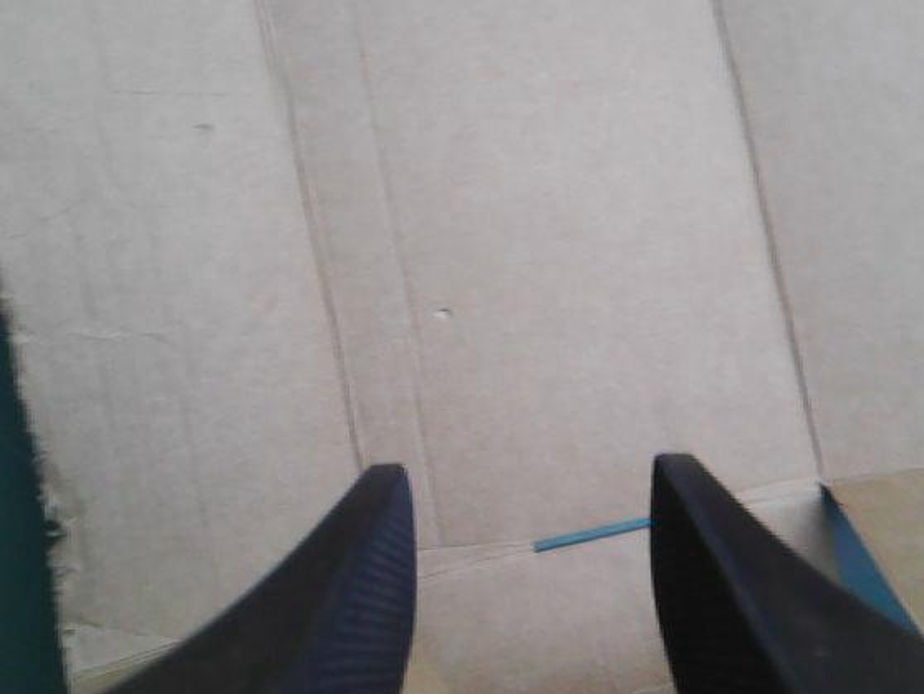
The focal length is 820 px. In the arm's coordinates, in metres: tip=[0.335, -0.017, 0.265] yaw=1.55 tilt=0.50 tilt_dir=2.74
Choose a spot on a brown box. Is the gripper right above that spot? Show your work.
Brown box: pixel (547, 197)
Going straight down, the gripper lands at: (428, 438)
Error right in the image ~ 0.048 m
Error up in the image ~ 0.093 m
Image right, in the arm's axes = (cos(yaw), sin(yaw)) = (cos(1.55), sin(1.55)) = (0.021, 1.000)
Image up, in the arm's axes = (-sin(yaw), cos(yaw)) = (-1.000, 0.021)
Move = error right * image right + error up * image up = 0.048 * (0.021, 1.000) + 0.093 * (-1.000, 0.021) = (-0.092, 0.050) m
New position = tip + move = (0.335, -0.017) + (-0.092, 0.050) = (0.243, 0.033) m
Length of the move = sqrt((-0.092)**2 + 0.050**2) = 0.105 m
Lined up (within 0.02 m)? 0.105 >= 0.02, so no
